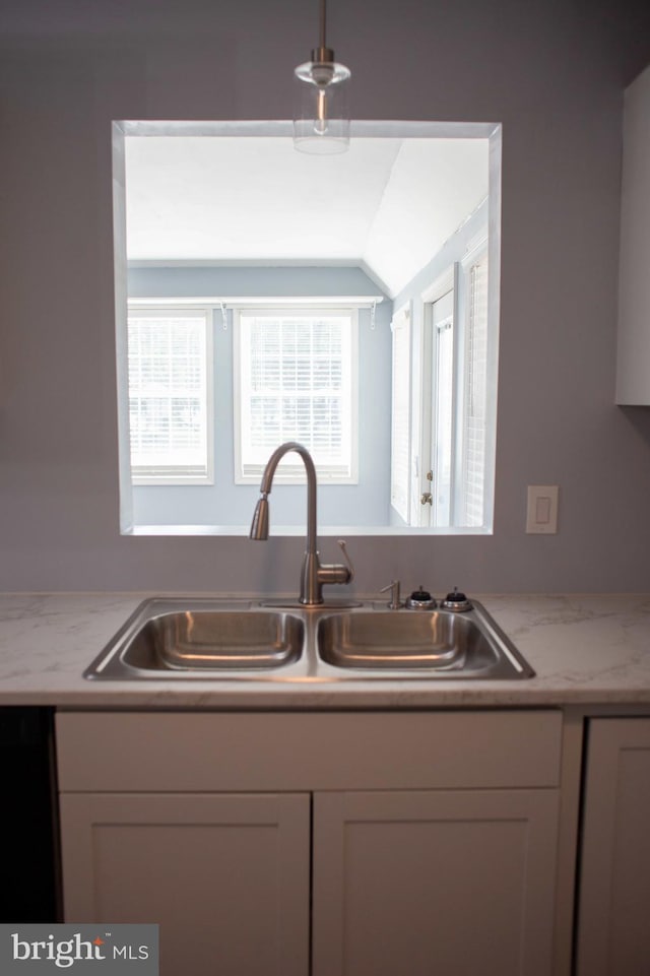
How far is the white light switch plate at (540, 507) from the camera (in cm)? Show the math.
Opposite edges: (543, 485), (541, 534)
True size ~ 12.5 cm
Size in pixels = sqrt((543 - 541)**2 + (534 - 485)**2) = 49 px
Focal length ~ 730 px
Distance from the camera = focal length * true size / size in pixels = 730 * 12.5 / 49 = 186.2 cm
